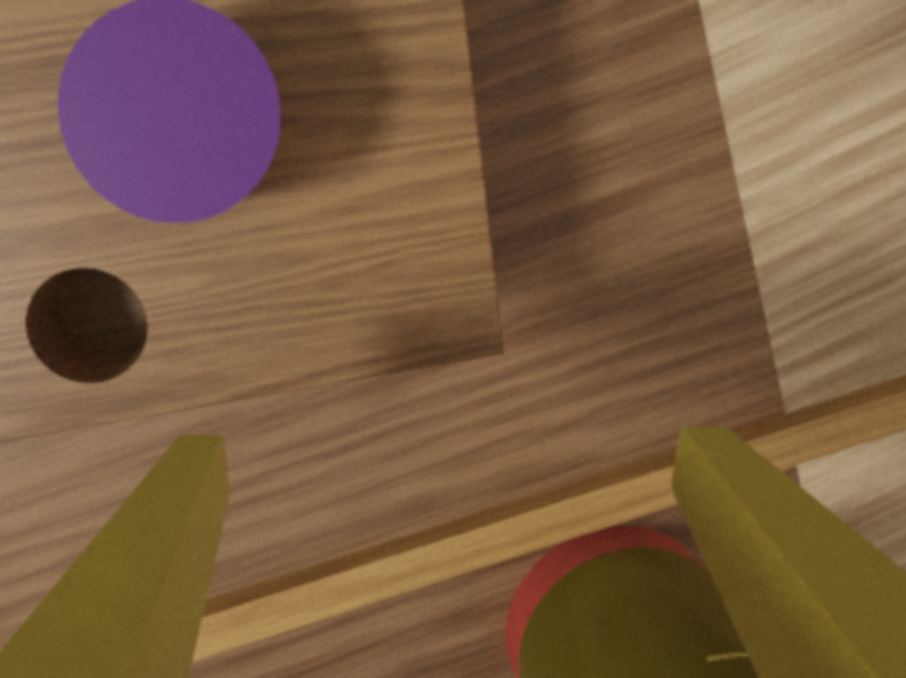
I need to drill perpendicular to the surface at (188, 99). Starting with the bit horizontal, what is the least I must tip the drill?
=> 90 degrees
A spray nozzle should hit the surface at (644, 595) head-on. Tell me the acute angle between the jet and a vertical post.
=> 90 degrees
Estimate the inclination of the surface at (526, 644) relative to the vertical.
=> 0 degrees
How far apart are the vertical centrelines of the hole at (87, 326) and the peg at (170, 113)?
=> 1.8 inches
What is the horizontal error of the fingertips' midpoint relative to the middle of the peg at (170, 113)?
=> 2.6 inches
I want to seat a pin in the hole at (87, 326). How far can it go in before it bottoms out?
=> 1.1 inches
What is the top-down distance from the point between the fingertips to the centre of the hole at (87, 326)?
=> 2.6 inches
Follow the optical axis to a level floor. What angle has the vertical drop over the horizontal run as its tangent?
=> 73 degrees
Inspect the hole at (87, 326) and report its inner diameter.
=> 0.9 inches
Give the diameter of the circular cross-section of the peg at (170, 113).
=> 1.3 inches
